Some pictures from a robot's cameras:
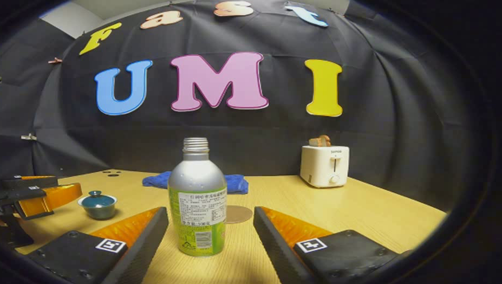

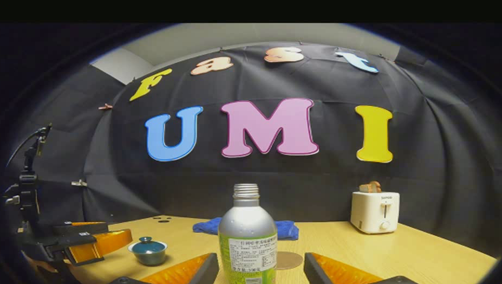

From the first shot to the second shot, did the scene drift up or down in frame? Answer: Down
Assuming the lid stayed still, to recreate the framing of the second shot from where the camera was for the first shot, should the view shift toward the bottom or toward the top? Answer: Toward the top
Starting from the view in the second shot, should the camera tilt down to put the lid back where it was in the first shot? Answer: Yes
